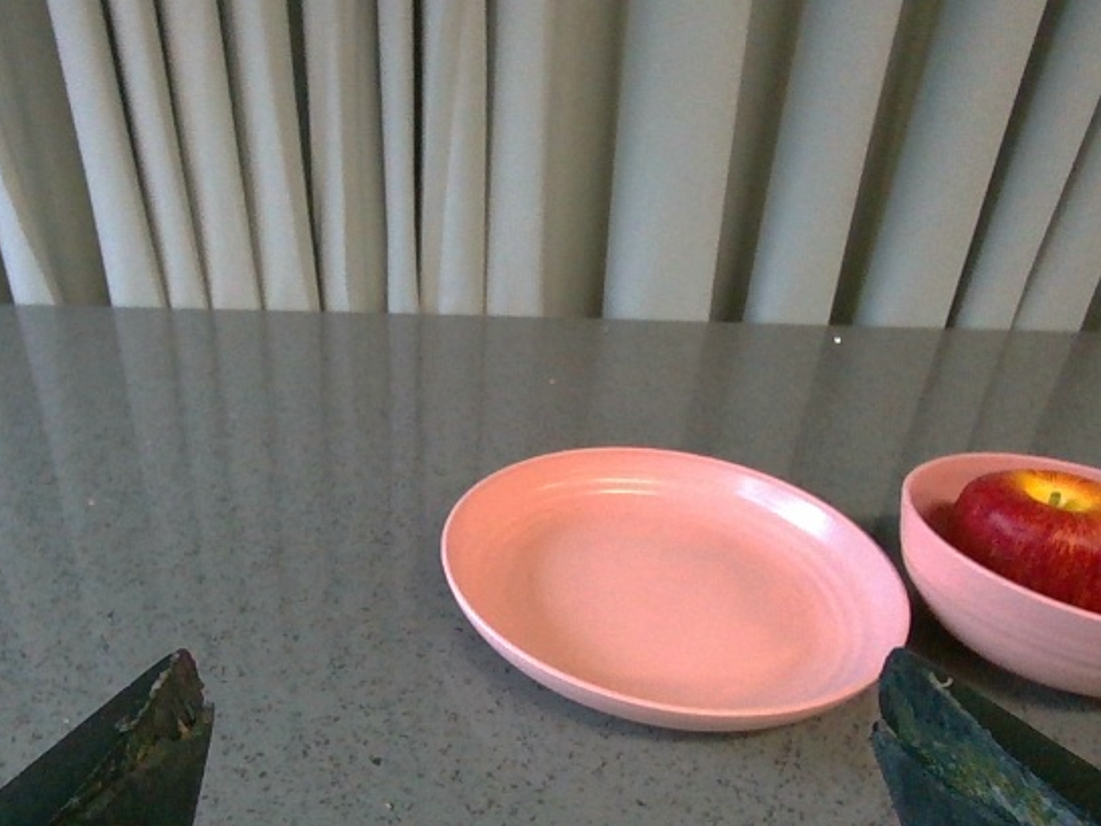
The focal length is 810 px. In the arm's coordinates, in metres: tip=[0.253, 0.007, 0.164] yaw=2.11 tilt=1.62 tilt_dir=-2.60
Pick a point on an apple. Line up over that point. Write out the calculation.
Apple: at (1041, 530)
Going straight down, the gripper lands: below the picture
Gap right in the picture ≈ 0.225 m
Gap up in the picture ≈ 0.189 m
Picture right, in the arm's axes = (cos(yaw), sin(yaw)) = (cos(2.11), sin(2.11)) = (-0.513, 0.858)
Picture up, in the arm's axes = (-sin(yaw), cos(yaw)) = (-0.858, -0.513)
Move = gap right · picture right + gap up · picture up = 0.225 · (-0.513, 0.858) + 0.189 · (-0.858, -0.513) = (-0.278, 0.096) m
Goal = tip + move = (0.253, 0.007) + (-0.278, 0.096) = (-0.025, 0.103) m
Length of the move = √((-0.278)² + 0.096²) = 0.294 m
Lined up already (within 0.02 m)? 0.294 ≥ 0.02, so no
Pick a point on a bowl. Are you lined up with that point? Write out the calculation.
Bowl: at (990, 604)
Going straight down, the gripper lands: below the picture
Gap right in the picture ≈ 0.191 m
Gap up in the picture ≈ 0.158 m
Picture right, in the arm's axes = (cos(yaw), sin(yaw)) = (cos(2.11), sin(2.11)) = (-0.513, 0.858)
Picture up, in the arm's axes = (-sin(yaw), cos(yaw)) = (-0.858, -0.513)
Move = gap right · picture right + gap up · picture up = 0.191 · (-0.513, 0.858) + 0.158 · (-0.858, -0.513) = (-0.234, 0.083) m
Goal = tip + move = (0.253, 0.007) + (-0.234, 0.083) = (0.019, 0.090) m
Length of the move = √((-0.234)² + 0.083²) = 0.248 m
Lined up (within 0.02 m)? 0.248 ≥ 0.02, so no
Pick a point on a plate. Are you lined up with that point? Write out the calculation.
Plate: at (677, 582)
Going straight down, the gripper lands: below the picture
Gap right in the picture ≈ 0.100 m
Gap up in the picture ≈ 0.229 m
Picture right, in the arm's axes = (cos(yaw), sin(yaw)) = (cos(2.11), sin(2.11)) = (-0.513, 0.858)
Picture up, in the arm's axes = (-sin(yaw), cos(yaw)) = (-0.858, -0.513)
Move = gap right · picture right + gap up · picture up = 0.100 · (-0.513, 0.858) + 0.229 · (-0.858, -0.513) = (-0.248, -0.032) m
Goal = tip + move = (0.253, 0.007) + (-0.248, -0.032) = (0.005, -0.025) m
Length of the move = √((-0.248)² + (-0.032)²) = 0.250 m
Lined up (within 0.02 m)? 0.250 ≥ 0.02, so no
